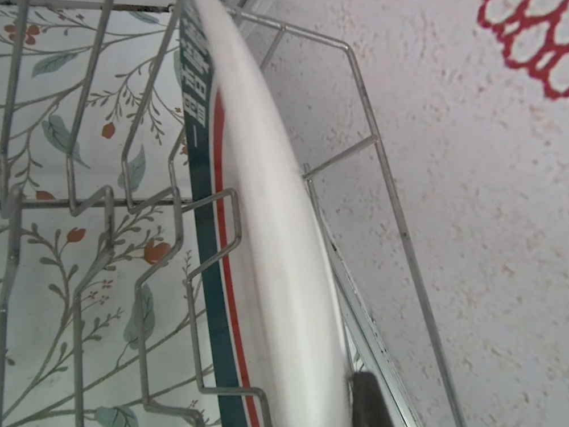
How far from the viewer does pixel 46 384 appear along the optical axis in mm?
203

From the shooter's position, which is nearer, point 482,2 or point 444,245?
point 482,2

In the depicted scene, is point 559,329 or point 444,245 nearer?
point 559,329

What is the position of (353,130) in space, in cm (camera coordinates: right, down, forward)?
(6.4, -7.0, 33.1)

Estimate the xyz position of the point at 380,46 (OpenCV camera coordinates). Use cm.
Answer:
(7.8, -12.5, 28.7)

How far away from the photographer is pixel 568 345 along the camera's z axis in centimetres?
24.9

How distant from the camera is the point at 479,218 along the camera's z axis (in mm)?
269

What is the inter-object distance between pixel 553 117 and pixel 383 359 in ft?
0.841

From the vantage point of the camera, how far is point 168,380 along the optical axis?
228 mm

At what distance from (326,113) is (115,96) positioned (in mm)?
171

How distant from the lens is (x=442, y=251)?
0.301 m

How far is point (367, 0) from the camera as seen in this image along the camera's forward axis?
28.4 cm

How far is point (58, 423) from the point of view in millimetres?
201

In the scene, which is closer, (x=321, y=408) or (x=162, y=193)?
(x=321, y=408)

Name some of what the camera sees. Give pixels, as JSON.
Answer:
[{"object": "teal-rimmed plate", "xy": [272, 198]}]

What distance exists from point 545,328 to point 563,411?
62mm

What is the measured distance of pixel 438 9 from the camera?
9.66 inches

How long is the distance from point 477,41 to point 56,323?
0.942 ft
